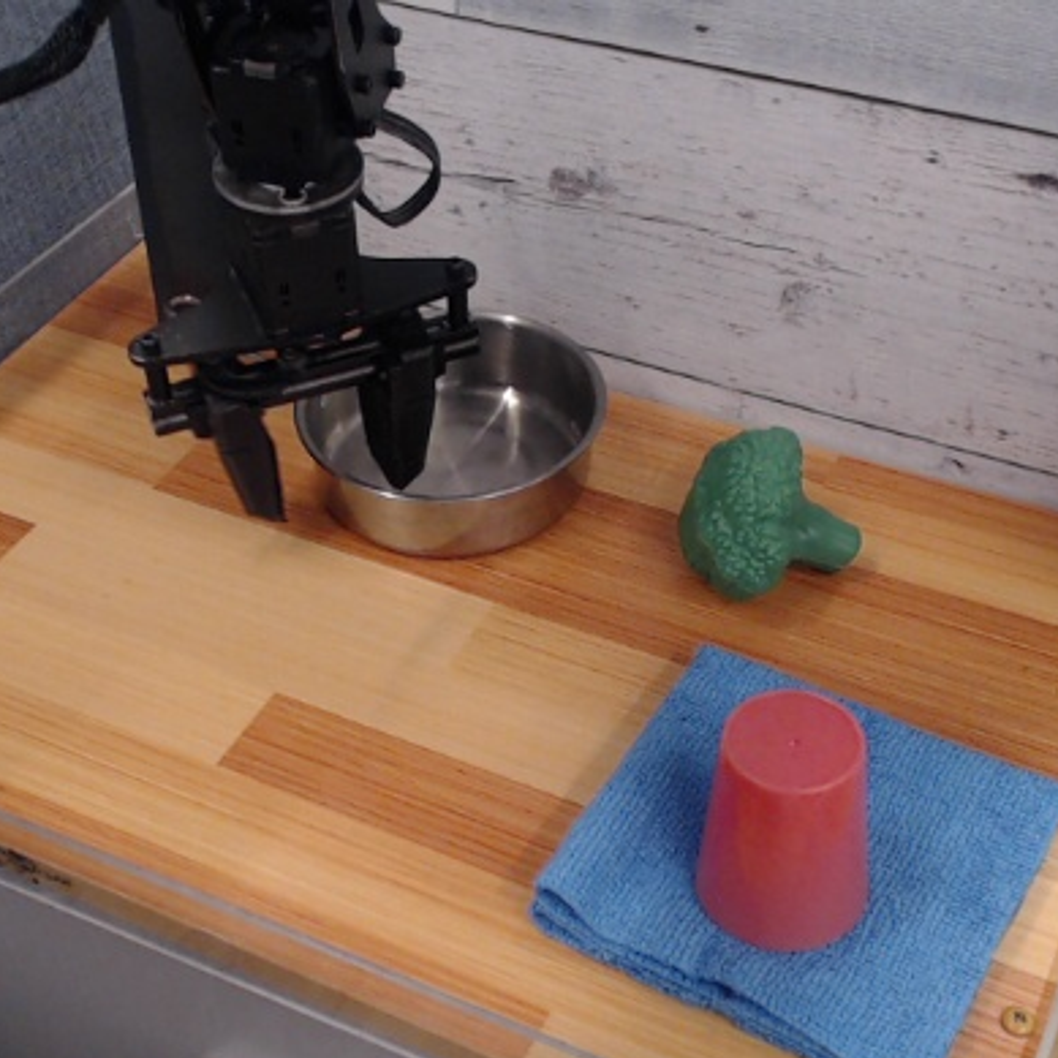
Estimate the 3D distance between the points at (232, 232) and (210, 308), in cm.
2.3
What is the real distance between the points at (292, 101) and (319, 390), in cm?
9.7
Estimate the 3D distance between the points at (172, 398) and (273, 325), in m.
0.038
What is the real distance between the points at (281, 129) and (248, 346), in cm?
6.6
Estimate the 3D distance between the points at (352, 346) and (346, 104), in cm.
8.3
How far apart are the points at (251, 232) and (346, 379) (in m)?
0.059
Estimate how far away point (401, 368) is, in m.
0.485
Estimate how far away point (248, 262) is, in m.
0.465
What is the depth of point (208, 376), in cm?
47.2
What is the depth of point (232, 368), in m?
0.473
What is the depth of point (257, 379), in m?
0.481
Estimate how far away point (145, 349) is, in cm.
46.2
